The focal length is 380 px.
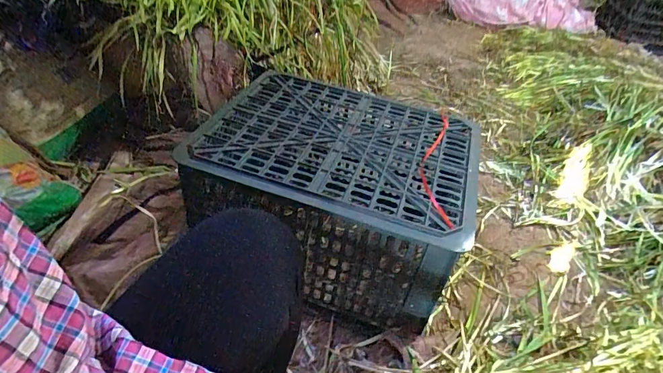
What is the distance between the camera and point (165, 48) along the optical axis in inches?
34.34

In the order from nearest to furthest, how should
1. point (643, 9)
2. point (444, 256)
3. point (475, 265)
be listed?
point (444, 256), point (475, 265), point (643, 9)

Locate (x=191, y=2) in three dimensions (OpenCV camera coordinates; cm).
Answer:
(-29.5, -38.7, 79.5)

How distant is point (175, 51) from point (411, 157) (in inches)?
23.92

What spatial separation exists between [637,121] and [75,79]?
4.844ft

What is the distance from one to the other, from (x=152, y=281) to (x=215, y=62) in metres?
0.515

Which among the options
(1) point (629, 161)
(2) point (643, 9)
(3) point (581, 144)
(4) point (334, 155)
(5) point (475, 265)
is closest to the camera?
(4) point (334, 155)

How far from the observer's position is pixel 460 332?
719 millimetres

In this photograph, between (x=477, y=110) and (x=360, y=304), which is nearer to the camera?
(x=360, y=304)

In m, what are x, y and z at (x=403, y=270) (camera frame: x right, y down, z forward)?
(0.116, 0.135, 0.607)

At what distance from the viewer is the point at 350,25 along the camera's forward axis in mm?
1170

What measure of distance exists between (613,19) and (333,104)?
2.249m

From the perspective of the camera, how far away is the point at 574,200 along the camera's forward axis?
1047mm

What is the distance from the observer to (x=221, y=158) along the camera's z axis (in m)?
0.622

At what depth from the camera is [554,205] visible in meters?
1.046

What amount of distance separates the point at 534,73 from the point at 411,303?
146.8 centimetres

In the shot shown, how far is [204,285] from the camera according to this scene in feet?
2.531

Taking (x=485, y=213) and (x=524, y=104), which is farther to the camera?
(x=524, y=104)

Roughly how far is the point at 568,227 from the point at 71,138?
130.7 cm

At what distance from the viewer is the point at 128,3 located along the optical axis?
2.548 ft

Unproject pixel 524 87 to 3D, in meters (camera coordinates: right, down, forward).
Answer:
(0.826, -0.422, 1.621)

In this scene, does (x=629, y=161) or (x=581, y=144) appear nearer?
(x=629, y=161)

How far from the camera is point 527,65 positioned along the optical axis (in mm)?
1754
